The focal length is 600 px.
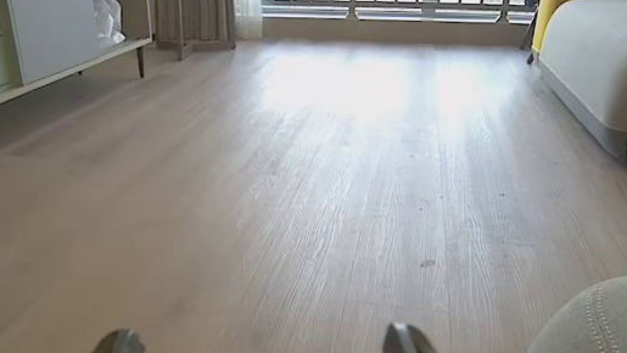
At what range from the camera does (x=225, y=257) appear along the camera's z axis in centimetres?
119.5

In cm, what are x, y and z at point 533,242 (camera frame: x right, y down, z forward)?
(45.6, 14.3, 129.7)

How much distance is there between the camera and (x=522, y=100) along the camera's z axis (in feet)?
7.810

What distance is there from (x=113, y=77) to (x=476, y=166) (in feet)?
5.706

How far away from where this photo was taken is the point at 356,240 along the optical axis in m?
1.274

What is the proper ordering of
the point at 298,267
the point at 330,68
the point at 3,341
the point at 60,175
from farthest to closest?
the point at 330,68 → the point at 60,175 → the point at 298,267 → the point at 3,341

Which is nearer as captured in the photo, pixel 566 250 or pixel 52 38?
pixel 566 250

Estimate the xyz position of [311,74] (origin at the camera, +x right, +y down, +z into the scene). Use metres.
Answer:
(-0.017, -0.444, 2.791)

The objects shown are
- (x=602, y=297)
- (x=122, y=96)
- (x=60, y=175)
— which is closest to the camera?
(x=602, y=297)

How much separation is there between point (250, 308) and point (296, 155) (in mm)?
817

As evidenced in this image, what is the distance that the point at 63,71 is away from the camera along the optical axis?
203.3 centimetres

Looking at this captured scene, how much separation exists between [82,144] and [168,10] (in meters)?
1.717

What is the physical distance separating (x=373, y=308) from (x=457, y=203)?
52.1 centimetres

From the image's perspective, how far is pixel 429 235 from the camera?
4.290 feet

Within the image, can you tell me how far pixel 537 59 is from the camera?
2.654 metres

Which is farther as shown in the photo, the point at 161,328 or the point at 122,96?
the point at 122,96

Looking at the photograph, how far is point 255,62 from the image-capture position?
9.997ft

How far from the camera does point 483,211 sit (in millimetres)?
1438

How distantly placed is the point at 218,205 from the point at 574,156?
1029 mm

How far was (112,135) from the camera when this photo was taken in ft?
6.320

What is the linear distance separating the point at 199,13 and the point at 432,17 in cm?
132.9

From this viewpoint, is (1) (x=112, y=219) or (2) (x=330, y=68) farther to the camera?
(2) (x=330, y=68)

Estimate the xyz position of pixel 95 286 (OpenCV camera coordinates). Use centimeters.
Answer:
(-40.3, 20.5, 107.3)
